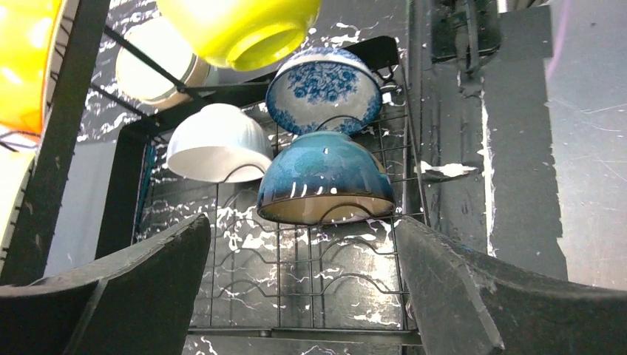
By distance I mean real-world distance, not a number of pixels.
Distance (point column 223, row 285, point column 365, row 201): 21 centimetres
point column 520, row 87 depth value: 32 centimetres
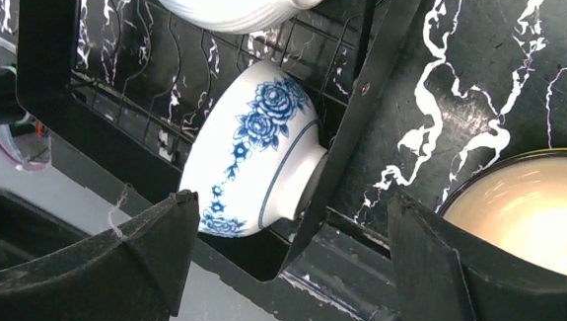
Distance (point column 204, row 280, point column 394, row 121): 27 centimetres
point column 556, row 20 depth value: 22 centimetres
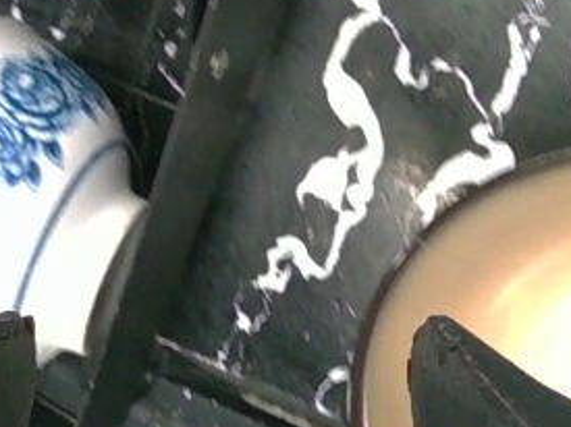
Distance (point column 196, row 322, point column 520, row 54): 14 centimetres
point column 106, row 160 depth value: 25 centimetres
